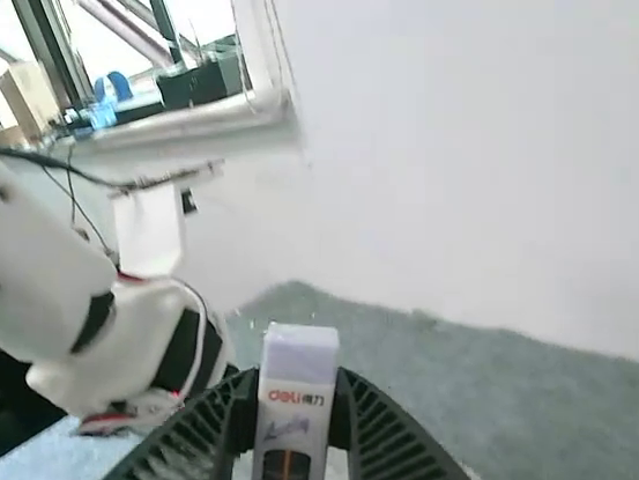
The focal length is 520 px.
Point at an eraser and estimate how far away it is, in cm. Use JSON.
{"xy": [290, 447], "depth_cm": 11.9}
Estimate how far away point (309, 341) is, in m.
0.12
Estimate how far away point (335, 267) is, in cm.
67.9
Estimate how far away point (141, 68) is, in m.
1.50
